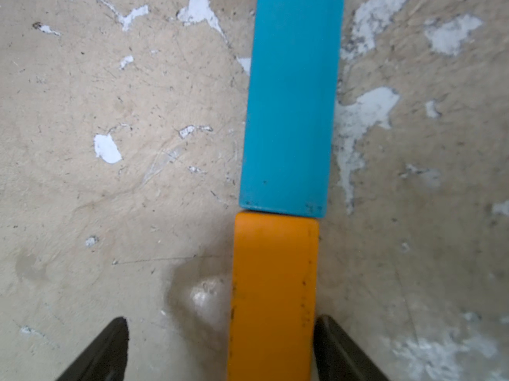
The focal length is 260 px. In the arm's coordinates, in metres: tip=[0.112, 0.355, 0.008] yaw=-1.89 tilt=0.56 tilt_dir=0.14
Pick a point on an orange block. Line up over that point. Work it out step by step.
Orange block: pixel (272, 316)
Where the gripper would land: (229, 316)
Offset right in the image ≈ 0.018 m
Offset up in the image ≈ 0.008 m
Image right, in the arm's axes = (cos(yaw), sin(yaw)) = (cos(-1.89), sin(-1.89)) = (-0.314, -0.949)
Image up, in the arm's axes = (-sin(yaw), cos(yaw)) = (0.949, -0.314)
Move = offset right * image right + offset up * image up = 0.018 * (-0.314, -0.949) + 0.008 * (0.949, -0.314) = (0.002, -0.020) m
Target = tip + move = (0.112, 0.355) + (0.002, -0.020) = (0.114, 0.335) m
Length of the move = sqrt(0.002^2 + (-0.020)^2) = 0.02010 m
Lined up before the move (within 0.02 m)? 0.02010 >= 0.02, so no
